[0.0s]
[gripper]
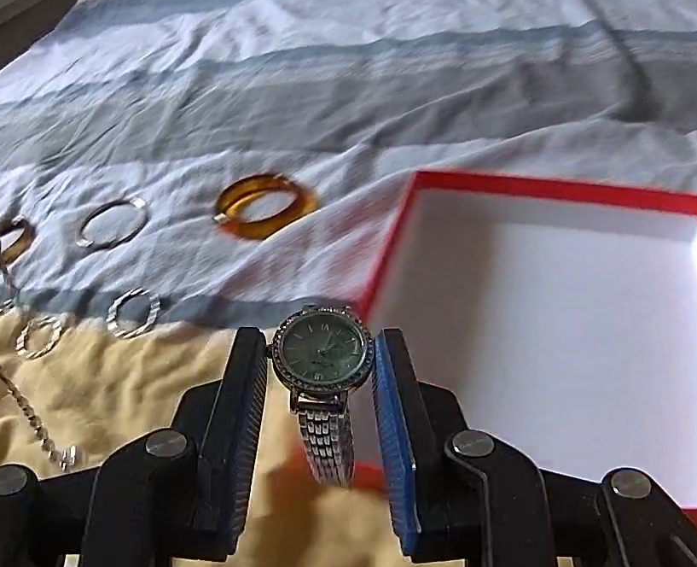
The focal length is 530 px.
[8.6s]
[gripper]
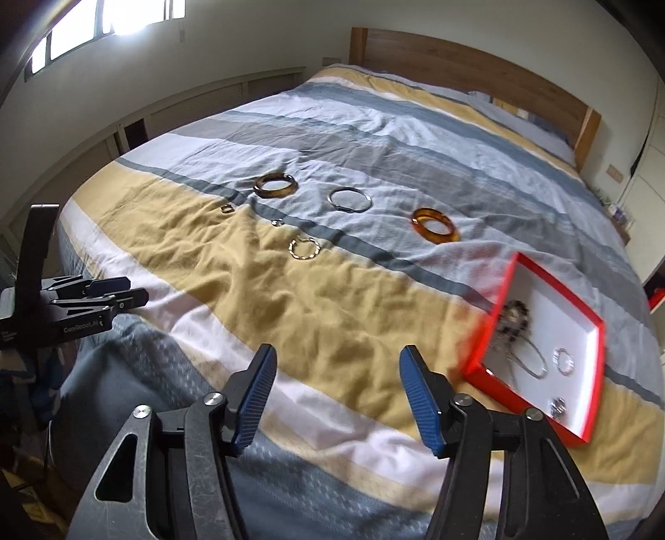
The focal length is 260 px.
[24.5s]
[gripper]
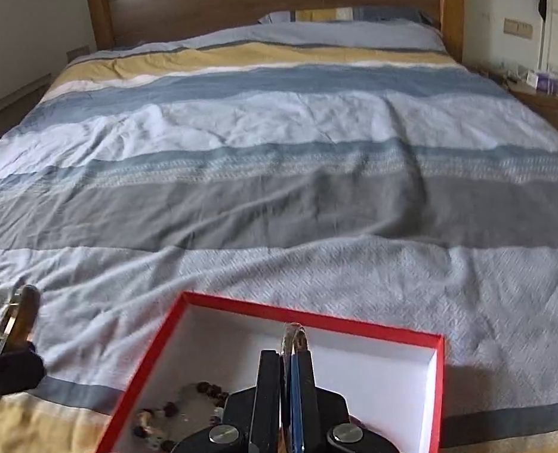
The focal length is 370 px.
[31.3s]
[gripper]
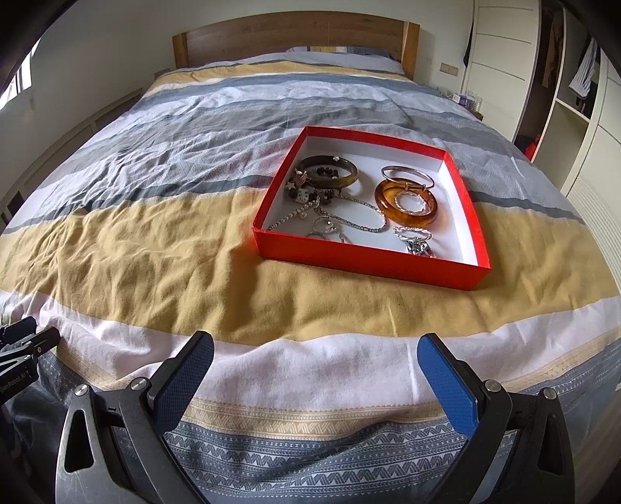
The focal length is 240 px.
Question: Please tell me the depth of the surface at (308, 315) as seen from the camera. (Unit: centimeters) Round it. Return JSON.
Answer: {"estimate_cm": 18}

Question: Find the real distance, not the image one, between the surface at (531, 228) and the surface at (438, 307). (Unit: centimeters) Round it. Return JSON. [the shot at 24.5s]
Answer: {"estimate_cm": 19}

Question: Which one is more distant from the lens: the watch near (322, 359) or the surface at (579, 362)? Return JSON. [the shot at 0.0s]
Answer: {"estimate": "surface at (579, 362)"}

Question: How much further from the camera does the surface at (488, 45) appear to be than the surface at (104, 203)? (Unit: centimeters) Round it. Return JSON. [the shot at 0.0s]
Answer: {"estimate_cm": 9}

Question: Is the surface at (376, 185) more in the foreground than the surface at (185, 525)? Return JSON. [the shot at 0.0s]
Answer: {"estimate": false}

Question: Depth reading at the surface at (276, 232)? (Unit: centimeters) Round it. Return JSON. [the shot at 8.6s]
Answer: {"estimate_cm": 34}

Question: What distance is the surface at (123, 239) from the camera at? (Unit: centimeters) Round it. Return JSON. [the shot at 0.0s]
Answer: {"estimate_cm": 42}

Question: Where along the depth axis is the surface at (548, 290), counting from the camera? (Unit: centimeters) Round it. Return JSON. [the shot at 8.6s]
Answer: {"estimate_cm": 29}

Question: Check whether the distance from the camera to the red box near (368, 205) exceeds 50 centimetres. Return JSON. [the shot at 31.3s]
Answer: {"estimate": false}

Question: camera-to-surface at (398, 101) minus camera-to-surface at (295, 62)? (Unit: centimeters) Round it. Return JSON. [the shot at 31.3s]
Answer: {"estimate_cm": -47}

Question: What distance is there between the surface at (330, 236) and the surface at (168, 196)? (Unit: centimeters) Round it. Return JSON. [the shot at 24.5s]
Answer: {"estimate_cm": 24}

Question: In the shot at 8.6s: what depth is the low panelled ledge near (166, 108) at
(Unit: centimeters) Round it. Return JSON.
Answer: {"estimate_cm": 92}

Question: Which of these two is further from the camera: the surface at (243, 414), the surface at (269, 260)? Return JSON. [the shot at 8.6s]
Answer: {"estimate": "surface at (269, 260)"}

